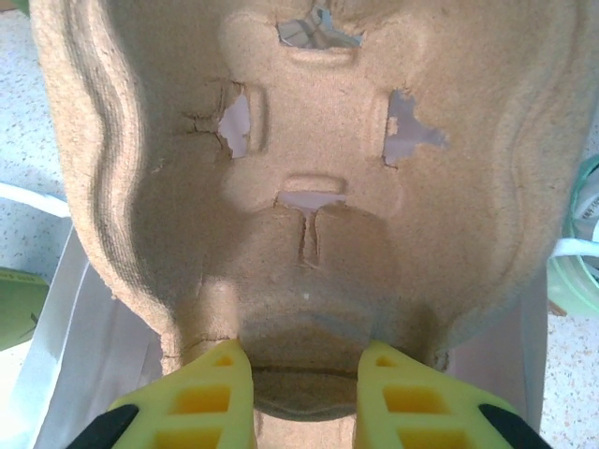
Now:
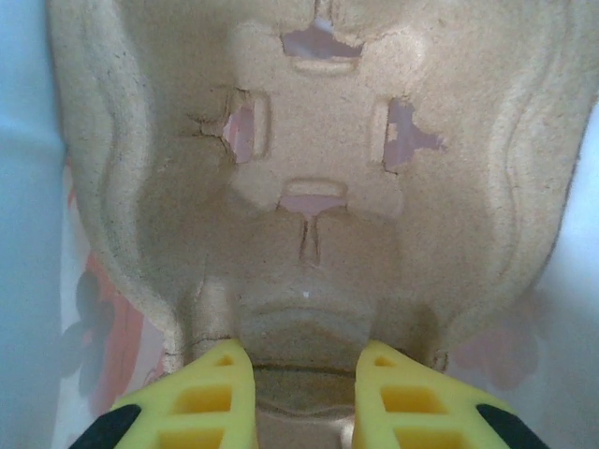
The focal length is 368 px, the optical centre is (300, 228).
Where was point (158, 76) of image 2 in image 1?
moved
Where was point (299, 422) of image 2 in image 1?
moved
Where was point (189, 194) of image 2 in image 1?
moved
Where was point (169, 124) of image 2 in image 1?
moved
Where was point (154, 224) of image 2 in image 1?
moved
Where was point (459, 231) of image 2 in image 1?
moved
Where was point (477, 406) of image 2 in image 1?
on the gripper
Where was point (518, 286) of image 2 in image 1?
moved
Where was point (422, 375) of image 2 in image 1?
on the gripper
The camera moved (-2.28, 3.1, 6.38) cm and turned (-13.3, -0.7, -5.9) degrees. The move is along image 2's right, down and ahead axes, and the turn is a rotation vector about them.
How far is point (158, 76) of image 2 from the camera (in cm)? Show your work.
In image 1: it moved, so can't triangulate
Estimated depth ≈ 7.8 cm
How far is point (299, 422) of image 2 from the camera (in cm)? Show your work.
In image 1: it moved, so can't triangulate
Estimated depth ≈ 8.8 cm
